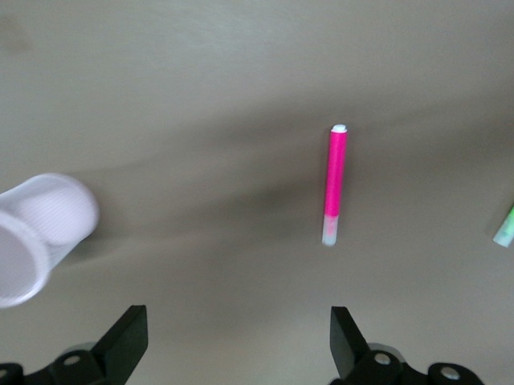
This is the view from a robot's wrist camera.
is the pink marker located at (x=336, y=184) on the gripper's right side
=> yep
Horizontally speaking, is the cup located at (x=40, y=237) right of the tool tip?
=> nope
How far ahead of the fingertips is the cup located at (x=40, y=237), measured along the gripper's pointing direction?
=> 9 centimeters
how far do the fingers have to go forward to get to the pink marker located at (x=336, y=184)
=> 16 centimeters
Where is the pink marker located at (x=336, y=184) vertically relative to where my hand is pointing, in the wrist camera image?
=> up: 6 centimeters
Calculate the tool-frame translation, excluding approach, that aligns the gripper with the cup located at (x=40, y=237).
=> left: 17 centimeters, then up: 2 centimeters
